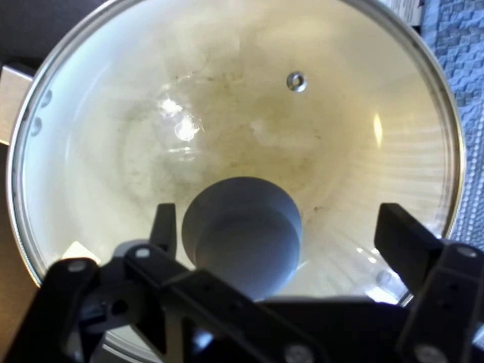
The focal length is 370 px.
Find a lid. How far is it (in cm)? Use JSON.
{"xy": [194, 92], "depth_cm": 26.3}
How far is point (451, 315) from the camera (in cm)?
8.3
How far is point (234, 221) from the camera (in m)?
0.172
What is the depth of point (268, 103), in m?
0.267
